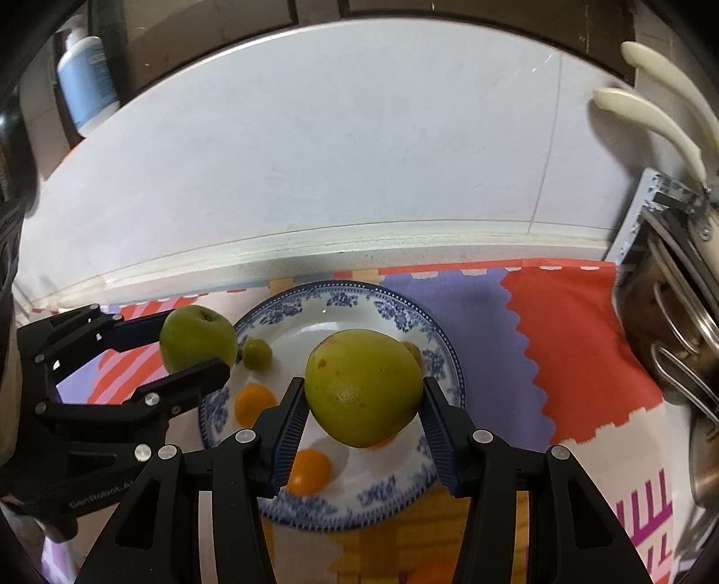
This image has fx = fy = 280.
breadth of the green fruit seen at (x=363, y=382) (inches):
1.8
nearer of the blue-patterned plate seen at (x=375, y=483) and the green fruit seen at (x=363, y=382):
green fruit
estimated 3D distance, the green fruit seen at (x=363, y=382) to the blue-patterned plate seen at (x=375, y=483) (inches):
4.5
